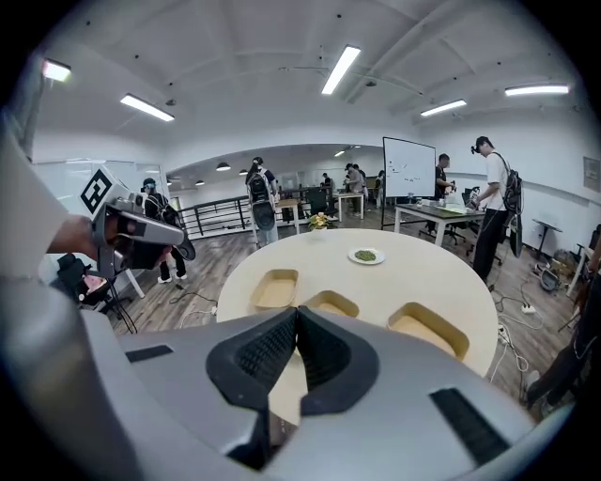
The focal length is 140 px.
Q: Where in the image do you see the probable whiteboard, and how far from the camera (in feet)?
A: column 409, row 173, 6.1 ft
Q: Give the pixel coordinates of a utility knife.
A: I don't see the utility knife anywhere in the frame.
Q: Camera distance of point column 392, row 260?
A: Around 1.7 ft
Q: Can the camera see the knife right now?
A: No
